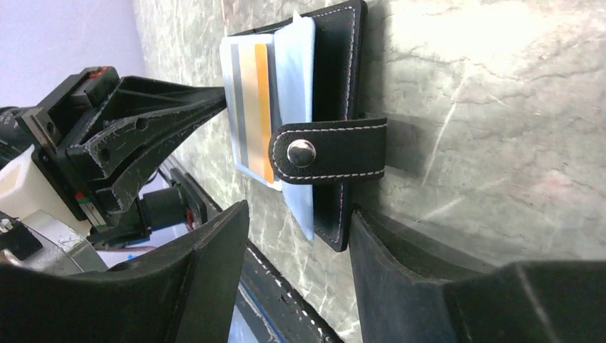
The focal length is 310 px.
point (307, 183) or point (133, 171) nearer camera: Point (307, 183).
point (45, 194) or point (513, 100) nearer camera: Point (513, 100).
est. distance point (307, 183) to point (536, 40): 77 mm.
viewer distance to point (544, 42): 75 mm.
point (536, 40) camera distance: 76 mm.
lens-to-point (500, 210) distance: 93 mm.
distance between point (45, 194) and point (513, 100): 208 mm.
